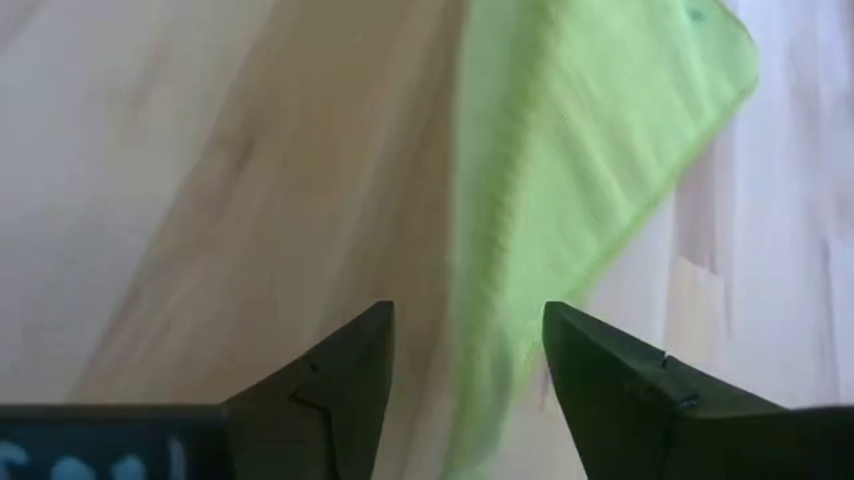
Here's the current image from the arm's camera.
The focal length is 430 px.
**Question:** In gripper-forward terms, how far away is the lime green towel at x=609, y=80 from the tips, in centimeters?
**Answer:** 10.7 centimetres.

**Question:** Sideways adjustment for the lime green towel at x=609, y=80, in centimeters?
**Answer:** 6.9 centimetres to the right.

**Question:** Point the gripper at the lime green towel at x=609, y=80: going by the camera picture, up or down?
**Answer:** Up.

